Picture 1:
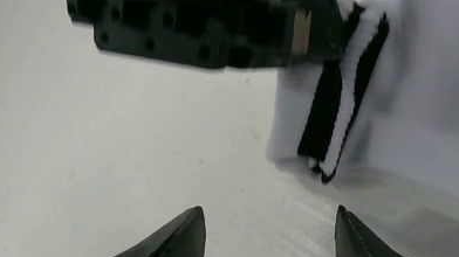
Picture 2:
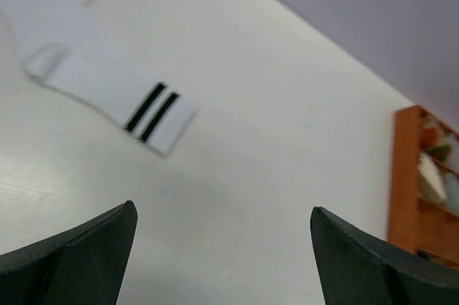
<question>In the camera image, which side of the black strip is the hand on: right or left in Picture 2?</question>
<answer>right</answer>
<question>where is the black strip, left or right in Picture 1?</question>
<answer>right</answer>
